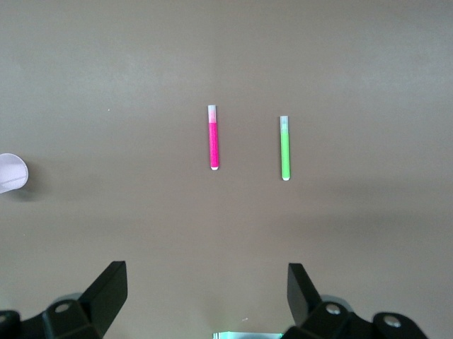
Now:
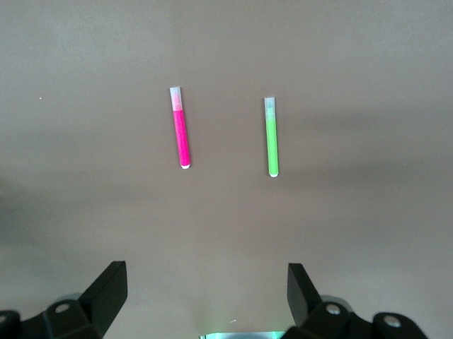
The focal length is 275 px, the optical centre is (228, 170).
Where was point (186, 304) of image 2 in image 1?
[203, 299]
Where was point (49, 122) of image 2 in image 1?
[112, 128]
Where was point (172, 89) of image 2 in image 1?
[209, 106]
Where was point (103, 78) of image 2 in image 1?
[158, 96]
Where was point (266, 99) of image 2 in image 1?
[281, 117]
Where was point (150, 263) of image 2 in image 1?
[175, 255]
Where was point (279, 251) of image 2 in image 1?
[289, 250]
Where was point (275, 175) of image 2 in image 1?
[287, 179]
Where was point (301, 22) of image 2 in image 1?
[308, 62]
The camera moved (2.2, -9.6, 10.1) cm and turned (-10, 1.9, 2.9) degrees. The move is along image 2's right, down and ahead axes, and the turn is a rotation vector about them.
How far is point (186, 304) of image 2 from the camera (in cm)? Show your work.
Same point in image 1: (203, 299)
Lens distortion: small
Corrected for the turn = (203, 299) rotated by (10, -1.9, -2.9) degrees = (201, 246)
Parallax in y = 246 - 304 = -58 px
Pixels from centre = 246 - 170 = 76 px
Depth = (focal length · move down - pixels from centre · move ahead) / parallax = (275 · (-9.6) - 76 · 10.1) / (-58) = (-2640 - 767.6) / (-58) = -3407.6 / (-58) = 58.8 cm
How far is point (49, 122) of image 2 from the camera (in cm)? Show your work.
Same point in image 1: (112, 128)
Lens distortion: small
Corrected for the turn = (112, 128) rotated by (10, -1.9, -2.9) degrees = (93, 83)
Parallax in x = 93 - 49 = 44 px
Pixels from centre = 93 - 228 = -135 px
Depth = (focal length · move right - pixels from centre · move ahead) / parallax = (275 · 2.2 - (-135) · 10.1) / 44 = (605 - (-1363.5)) / 44 = 1968.5 / 44 = 44.7 cm
